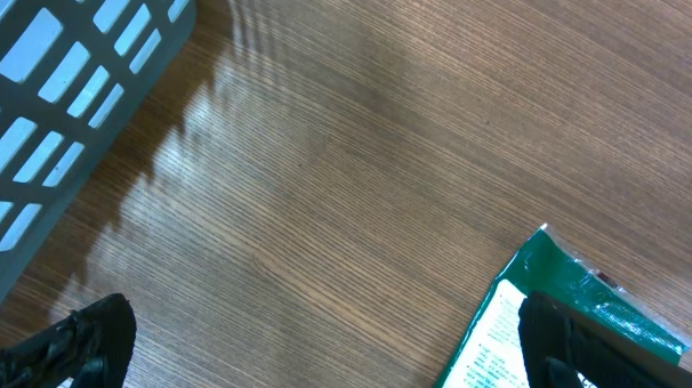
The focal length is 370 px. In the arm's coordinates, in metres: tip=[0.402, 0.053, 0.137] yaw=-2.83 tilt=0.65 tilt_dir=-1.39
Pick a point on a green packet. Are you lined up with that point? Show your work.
Green packet: at (546, 268)
Going straight down, the gripper lands at: (303, 277)
Gap right in the picture ~ 0.164 m
Gap up in the picture ~ 0.006 m
Picture right, in the arm's axes = (cos(yaw), sin(yaw)) = (cos(-2.83), sin(-2.83)) = (-0.952, -0.307)
Picture up, in the arm's axes = (-sin(yaw), cos(yaw)) = (0.307, -0.952)
Move = gap right * picture right + gap up * picture up = 0.164 * (-0.952, -0.307) + 0.006 * (0.307, -0.952) = (-0.154, -0.056) m
New position = tip + move = (0.402, 0.053) + (-0.154, -0.056) = (0.248, -0.003) m
Length of the move = sqrt((-0.154)**2 + (-0.056)**2) = 0.164 m
Lined up (within 0.02 m)? 0.164 >= 0.02, so no
